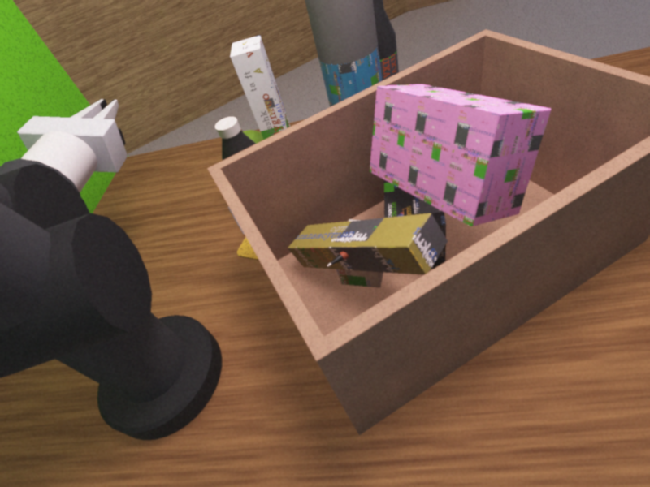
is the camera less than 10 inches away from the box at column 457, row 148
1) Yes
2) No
2
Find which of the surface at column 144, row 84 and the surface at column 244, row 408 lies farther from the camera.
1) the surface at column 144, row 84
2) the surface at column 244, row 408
1
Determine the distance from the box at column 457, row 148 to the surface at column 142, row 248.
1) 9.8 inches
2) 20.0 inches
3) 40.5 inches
2
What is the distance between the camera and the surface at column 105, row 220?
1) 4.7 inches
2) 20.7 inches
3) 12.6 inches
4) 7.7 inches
3
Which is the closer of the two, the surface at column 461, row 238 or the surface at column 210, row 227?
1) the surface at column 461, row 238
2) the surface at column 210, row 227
1
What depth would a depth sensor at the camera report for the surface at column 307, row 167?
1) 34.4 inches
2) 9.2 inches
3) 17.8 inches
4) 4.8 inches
3
